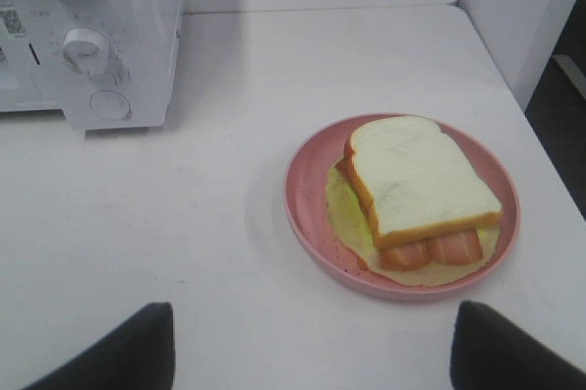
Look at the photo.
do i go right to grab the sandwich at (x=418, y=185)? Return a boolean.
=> true
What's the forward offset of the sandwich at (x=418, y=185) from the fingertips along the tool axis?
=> 29.1 cm
